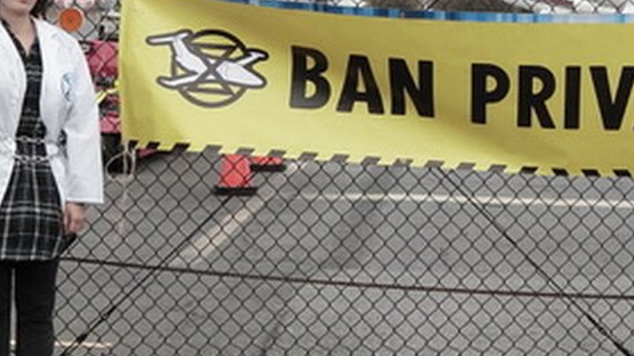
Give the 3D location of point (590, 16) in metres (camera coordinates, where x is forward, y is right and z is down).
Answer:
(6.35, 1.02, -0.60)

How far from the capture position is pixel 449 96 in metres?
6.41

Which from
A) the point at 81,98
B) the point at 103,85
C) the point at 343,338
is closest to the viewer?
the point at 81,98

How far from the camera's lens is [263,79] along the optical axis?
6399 millimetres

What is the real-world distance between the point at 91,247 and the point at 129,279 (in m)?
1.65

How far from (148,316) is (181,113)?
337 cm

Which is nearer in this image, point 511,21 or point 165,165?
point 511,21

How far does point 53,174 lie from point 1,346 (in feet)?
2.11

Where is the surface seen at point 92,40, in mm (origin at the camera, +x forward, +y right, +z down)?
(19480, -2525, -1551)

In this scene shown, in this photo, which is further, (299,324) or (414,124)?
(299,324)

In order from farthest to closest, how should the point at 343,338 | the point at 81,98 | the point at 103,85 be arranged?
1. the point at 103,85
2. the point at 343,338
3. the point at 81,98

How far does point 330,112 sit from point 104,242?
6.74m

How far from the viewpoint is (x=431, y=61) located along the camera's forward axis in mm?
6387

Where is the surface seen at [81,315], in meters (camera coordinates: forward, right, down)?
(9.62, -1.30, 0.76)

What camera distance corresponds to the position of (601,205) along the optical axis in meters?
15.7

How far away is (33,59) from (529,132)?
6.05ft

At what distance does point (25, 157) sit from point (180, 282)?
16.5ft

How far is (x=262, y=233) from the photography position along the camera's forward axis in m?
13.7

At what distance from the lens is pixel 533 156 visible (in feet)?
21.1

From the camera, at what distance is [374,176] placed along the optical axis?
18.3 m

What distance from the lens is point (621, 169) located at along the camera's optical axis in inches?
252

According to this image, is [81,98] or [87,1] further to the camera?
[87,1]

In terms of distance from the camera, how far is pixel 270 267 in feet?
39.0
